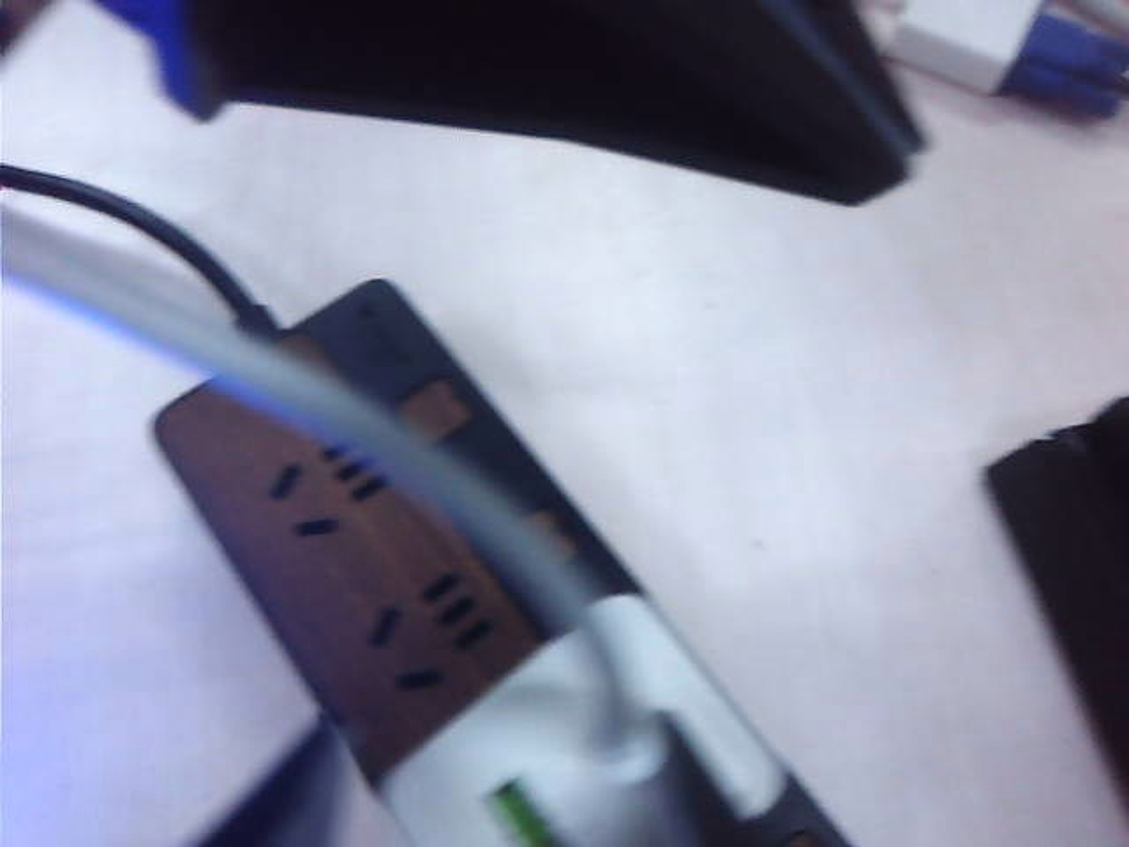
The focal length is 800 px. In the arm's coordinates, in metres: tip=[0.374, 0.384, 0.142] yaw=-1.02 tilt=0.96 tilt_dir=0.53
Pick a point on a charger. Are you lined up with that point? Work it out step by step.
Charger: pixel (583, 743)
Spot straight below the gripper: (522, 746)
Offset right in the image ≈ 0.012 m
Offset up in the image ≈ 0.001 m
Image right, in the arm's axes = (cos(yaw), sin(yaw)) = (cos(-1.02), sin(-1.02)) = (0.523, -0.852)
Image up, in the arm's axes = (-sin(yaw), cos(yaw)) = (0.852, 0.523)
Move = offset right × image right + offset up × image up = 0.012 × (0.523, -0.852) + 0.001 × (0.852, 0.523) = (0.007, -0.010) m
New position = tip + move = (0.374, 0.384) + (0.007, -0.010) = (0.381, 0.374) m
Distance to move = √(0.007² + (-0.010)²) = 0.012 m
Lined up (within 0.02 m)? 0.012 < 0.02, so yes
